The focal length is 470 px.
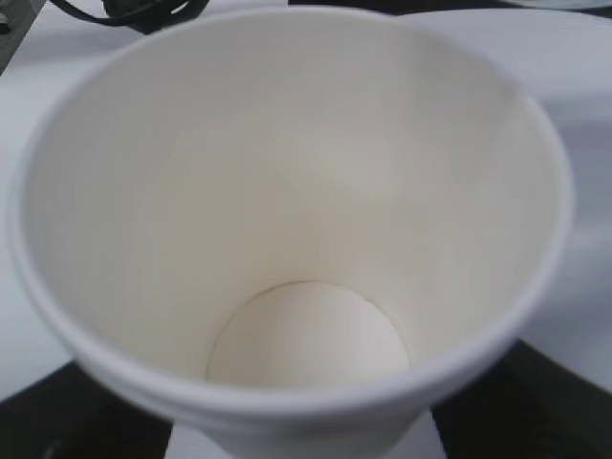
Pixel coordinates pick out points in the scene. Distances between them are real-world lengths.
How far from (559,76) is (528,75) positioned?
0.063 feet

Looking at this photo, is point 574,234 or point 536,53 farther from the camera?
point 536,53

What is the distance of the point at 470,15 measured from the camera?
15.05 inches

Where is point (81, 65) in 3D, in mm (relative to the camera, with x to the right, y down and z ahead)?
(-182, -118, 381)

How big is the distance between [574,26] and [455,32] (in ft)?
0.282

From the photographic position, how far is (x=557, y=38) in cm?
34.3

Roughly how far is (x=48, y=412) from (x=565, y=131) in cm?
28.0

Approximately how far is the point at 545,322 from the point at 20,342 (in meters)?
0.218

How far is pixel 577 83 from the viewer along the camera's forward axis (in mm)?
300

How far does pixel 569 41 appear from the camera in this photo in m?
0.339

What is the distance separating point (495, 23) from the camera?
1.214 feet

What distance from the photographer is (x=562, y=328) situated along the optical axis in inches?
7.23

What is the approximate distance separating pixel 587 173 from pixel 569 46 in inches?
5.53

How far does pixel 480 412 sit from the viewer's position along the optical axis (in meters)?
0.091

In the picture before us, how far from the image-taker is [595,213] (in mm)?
222

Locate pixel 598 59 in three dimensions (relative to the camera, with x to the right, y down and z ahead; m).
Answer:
(0.195, -0.102, 0.318)

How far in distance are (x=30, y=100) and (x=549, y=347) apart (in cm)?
36.7

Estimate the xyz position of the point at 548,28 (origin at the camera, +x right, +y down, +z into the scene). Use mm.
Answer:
(181, -138, 356)

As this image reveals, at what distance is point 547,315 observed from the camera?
0.617 feet
